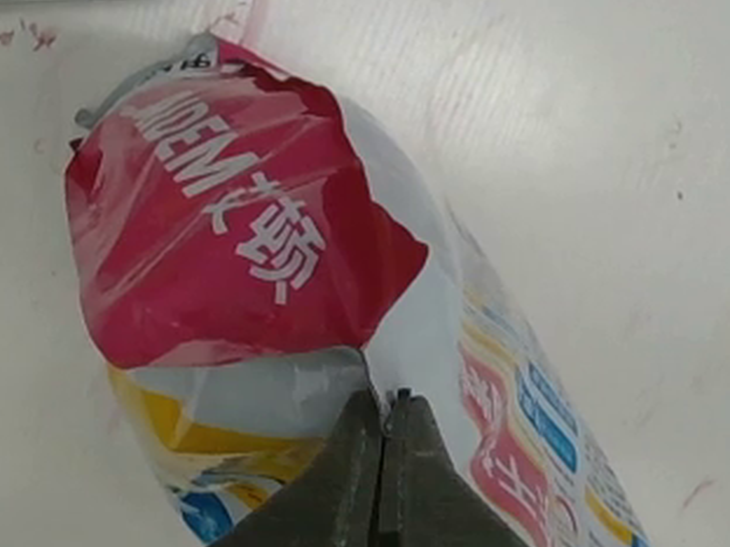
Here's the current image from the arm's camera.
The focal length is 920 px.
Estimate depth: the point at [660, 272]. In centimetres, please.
Approx. 51.7 centimetres.
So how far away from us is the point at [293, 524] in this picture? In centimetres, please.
Approx. 9.1 centimetres.
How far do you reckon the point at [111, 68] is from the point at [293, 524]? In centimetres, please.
Approx. 34.1 centimetres.
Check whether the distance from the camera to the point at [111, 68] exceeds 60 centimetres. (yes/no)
No.
